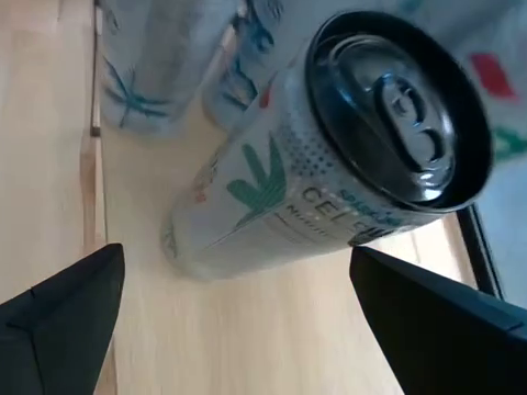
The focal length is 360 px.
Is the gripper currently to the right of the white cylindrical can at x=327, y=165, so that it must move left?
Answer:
No.
